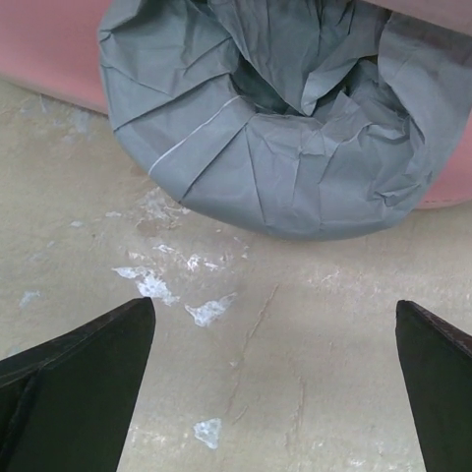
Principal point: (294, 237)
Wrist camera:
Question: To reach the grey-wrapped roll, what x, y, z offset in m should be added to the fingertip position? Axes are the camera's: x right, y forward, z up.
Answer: (0.006, -0.028, 0.058)

